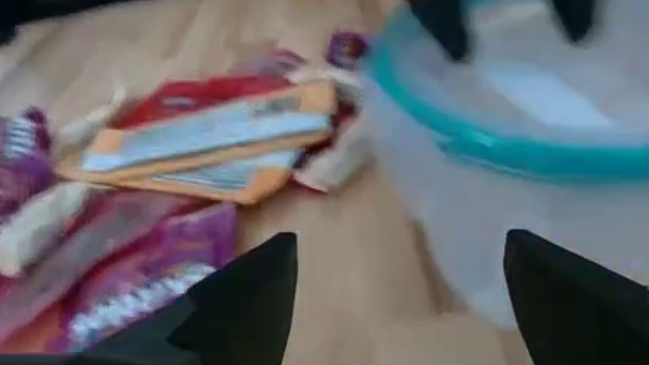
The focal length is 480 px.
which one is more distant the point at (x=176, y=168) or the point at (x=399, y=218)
The point at (x=176, y=168) is farther.
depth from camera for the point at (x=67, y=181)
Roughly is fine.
Close to 28 cm.
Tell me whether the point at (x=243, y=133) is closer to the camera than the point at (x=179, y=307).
No.
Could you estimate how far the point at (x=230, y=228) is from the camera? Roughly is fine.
Close to 22 cm.
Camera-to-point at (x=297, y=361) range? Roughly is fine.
Roughly 17 cm.
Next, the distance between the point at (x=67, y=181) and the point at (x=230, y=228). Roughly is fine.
roughly 12 cm
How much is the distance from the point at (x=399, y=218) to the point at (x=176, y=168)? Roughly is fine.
About 13 cm apart.
